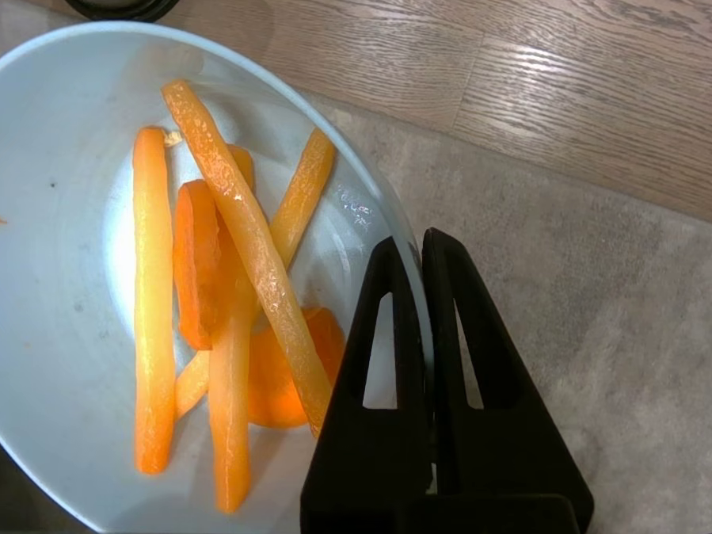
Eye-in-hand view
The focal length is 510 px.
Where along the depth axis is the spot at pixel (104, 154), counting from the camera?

The camera is separated from the spot at pixel (104, 154) by 0.145 metres.

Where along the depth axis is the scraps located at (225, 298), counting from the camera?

The camera is separated from the scraps located at (225, 298) by 0.125 metres.

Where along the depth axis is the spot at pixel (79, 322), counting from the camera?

The camera is separated from the spot at pixel (79, 322) by 0.156 metres.

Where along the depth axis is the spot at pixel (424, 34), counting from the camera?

The camera is separated from the spot at pixel (424, 34) by 0.680 metres.

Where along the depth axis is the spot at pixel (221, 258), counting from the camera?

The camera is separated from the spot at pixel (221, 258) by 0.124 metres.

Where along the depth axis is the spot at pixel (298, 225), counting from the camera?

The camera is separated from the spot at pixel (298, 225) by 0.136 metres.

